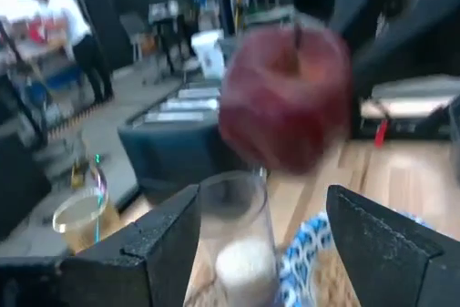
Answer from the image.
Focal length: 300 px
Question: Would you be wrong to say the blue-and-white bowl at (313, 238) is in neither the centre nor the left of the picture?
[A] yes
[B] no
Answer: B

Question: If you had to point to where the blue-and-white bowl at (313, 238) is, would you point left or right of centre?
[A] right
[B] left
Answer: A

